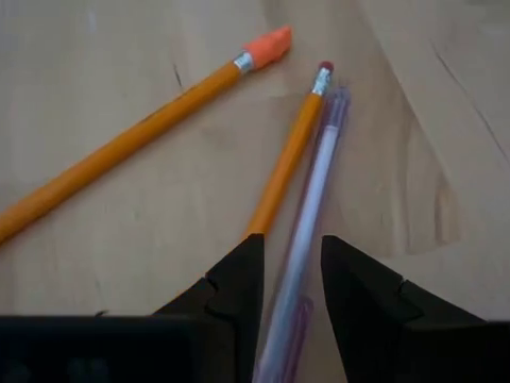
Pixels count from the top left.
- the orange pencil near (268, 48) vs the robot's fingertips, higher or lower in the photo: higher
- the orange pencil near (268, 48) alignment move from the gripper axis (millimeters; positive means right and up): -10, 65
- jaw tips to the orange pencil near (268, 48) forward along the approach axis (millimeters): 70
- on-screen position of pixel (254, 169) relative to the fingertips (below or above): above
